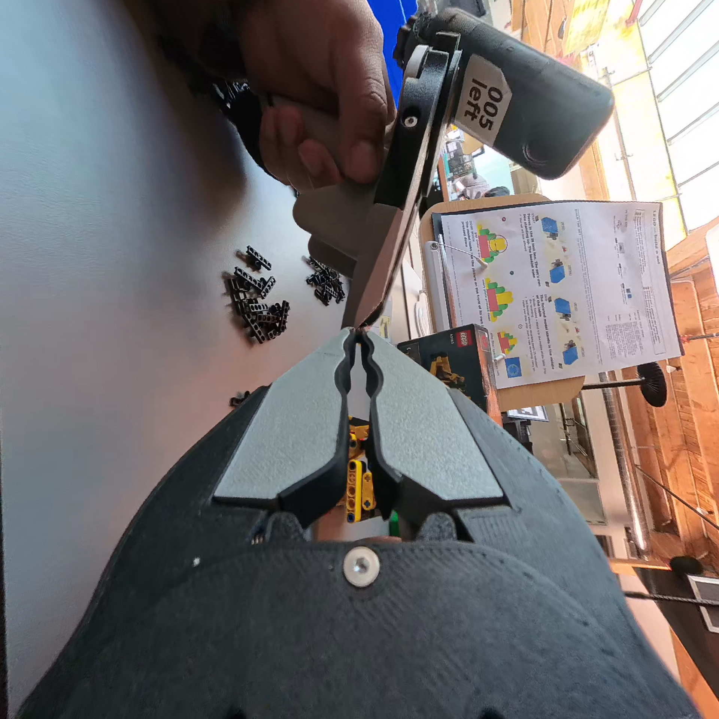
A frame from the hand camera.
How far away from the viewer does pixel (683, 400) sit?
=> Around 4739 mm
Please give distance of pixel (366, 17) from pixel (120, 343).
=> Around 186 mm
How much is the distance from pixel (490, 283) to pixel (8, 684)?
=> Around 543 mm
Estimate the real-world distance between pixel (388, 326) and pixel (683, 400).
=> Around 6687 mm
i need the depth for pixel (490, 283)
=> Around 481 mm
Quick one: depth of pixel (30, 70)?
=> Around 107 mm
